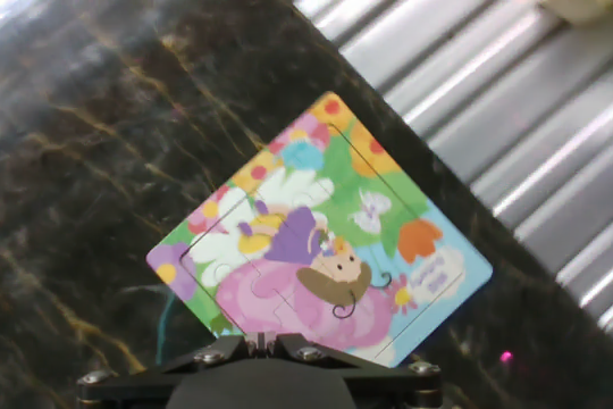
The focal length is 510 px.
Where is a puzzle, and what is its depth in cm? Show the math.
Pixel: (319, 253)
Endpoints: (236, 172), (403, 358)
Apparent size = √((403 − 236)² + (358 − 172)²) = 250 px
True size ≈ 14.9 cm
Distance = focal length × true size ÷ apparent size = 510 × 14.9 ÷ 250 = 30.4 cm
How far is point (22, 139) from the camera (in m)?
0.30
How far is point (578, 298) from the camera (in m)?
0.32
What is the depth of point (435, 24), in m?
0.32
